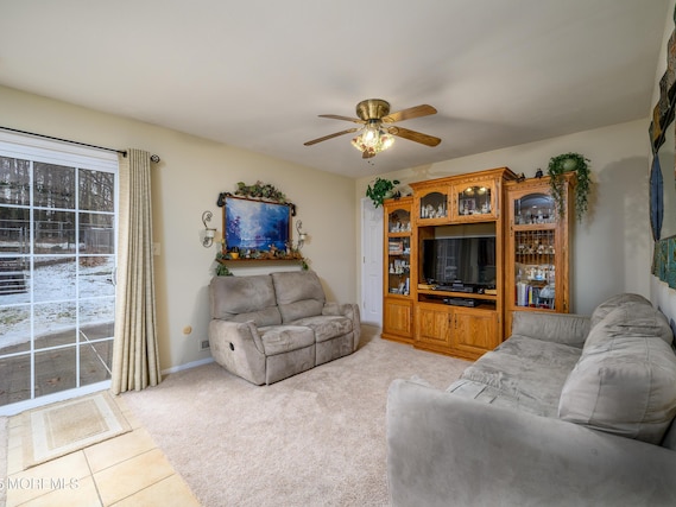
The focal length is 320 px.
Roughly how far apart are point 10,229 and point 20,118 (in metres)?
0.90

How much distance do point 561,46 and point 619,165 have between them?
1969 mm

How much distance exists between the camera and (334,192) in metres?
5.20

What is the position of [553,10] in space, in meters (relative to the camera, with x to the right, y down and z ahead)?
(1.15, -1.30, 1.72)

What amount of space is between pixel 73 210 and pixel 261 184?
1972mm

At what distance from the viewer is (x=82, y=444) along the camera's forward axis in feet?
7.13

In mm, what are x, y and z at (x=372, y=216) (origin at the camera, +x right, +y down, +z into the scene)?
(573, -609, 5354)

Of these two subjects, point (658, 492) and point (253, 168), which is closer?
point (658, 492)

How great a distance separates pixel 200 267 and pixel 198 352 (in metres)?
0.95

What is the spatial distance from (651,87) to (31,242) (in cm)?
518

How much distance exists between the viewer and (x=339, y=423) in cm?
239

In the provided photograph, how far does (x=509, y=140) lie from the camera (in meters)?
3.71

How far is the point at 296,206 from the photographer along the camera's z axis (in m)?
4.66

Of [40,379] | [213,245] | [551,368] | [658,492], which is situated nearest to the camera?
[658,492]

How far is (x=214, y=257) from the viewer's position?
3807mm

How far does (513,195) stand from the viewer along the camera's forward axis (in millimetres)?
3636

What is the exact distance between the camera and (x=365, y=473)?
6.12 ft

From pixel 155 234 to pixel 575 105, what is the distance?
4.17 metres

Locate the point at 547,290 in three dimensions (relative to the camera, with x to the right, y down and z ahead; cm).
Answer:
(228, 40, 350)

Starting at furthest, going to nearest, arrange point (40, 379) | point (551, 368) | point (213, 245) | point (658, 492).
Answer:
point (213, 245) > point (40, 379) > point (551, 368) > point (658, 492)

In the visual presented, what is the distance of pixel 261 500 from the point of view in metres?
1.68

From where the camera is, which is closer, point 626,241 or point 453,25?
point 453,25
